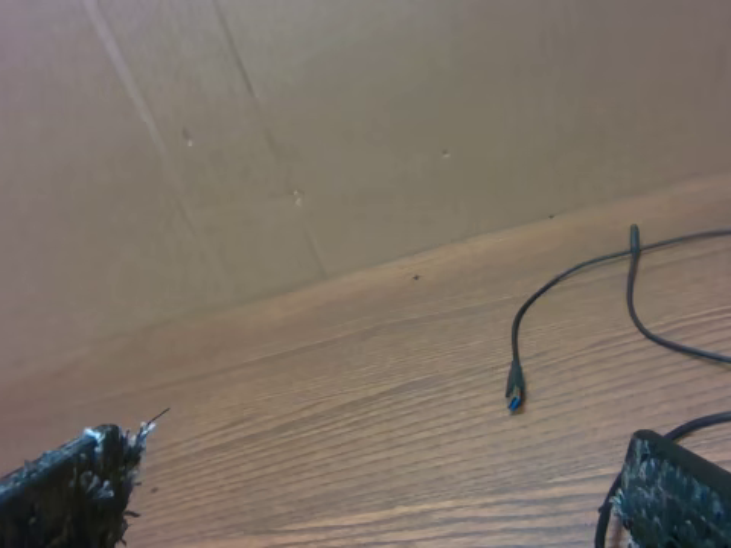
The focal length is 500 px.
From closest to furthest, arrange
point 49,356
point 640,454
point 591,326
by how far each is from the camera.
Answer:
point 640,454, point 591,326, point 49,356

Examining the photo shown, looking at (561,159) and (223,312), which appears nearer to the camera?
(561,159)

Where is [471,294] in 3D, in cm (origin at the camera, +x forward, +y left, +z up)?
(49.9, -10.8, -2.1)

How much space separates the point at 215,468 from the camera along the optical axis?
40.1cm

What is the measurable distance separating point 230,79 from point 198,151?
0.318 feet

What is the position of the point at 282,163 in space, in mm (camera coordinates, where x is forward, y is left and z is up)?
(607, 100, 135)

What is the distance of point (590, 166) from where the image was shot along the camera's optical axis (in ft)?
1.847

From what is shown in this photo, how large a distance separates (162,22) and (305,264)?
32.3 cm

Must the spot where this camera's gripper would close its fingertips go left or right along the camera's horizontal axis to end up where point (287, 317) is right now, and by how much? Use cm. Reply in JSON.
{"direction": "left", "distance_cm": 9.8}

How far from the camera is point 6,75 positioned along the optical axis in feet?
1.971

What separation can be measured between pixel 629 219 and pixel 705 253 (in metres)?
0.108

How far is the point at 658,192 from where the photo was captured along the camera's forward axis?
54.8 centimetres

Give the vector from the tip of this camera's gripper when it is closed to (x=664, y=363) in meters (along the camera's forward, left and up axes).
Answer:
(0.234, -0.202, -0.027)

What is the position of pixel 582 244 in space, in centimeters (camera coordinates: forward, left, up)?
(50.8, -22.8, 3.1)

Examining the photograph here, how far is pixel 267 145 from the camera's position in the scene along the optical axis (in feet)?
1.968

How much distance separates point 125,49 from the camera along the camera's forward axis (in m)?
0.572

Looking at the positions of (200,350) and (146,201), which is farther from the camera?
(146,201)

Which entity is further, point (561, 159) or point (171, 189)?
point (171, 189)

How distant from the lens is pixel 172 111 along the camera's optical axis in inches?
23.48

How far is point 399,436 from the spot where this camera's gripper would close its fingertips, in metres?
0.278

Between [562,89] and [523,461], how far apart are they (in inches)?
16.23

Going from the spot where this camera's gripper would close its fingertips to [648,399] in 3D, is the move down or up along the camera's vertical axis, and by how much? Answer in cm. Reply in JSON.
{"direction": "down", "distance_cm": 4.6}

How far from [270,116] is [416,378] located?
1.175 feet

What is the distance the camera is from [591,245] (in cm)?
49.9

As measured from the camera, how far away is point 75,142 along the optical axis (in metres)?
0.627

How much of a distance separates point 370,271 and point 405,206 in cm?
9.4

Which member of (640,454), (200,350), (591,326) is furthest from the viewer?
(200,350)
